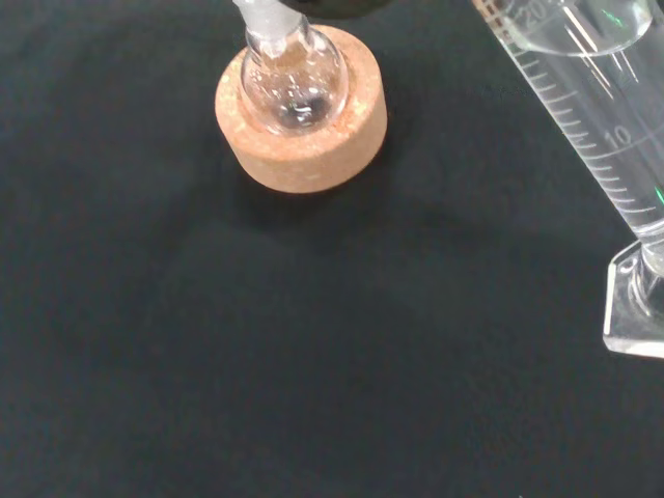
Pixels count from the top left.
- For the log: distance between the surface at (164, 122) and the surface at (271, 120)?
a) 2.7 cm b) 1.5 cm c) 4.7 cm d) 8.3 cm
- d)
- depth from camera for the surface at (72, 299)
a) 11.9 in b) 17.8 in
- a)
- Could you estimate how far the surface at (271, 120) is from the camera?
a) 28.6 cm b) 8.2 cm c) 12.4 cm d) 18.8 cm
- a)
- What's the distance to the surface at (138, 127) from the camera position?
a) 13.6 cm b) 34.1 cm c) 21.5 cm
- b)
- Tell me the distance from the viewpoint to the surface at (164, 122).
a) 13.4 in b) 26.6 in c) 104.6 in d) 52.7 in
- a)
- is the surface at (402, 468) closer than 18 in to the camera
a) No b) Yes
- b)
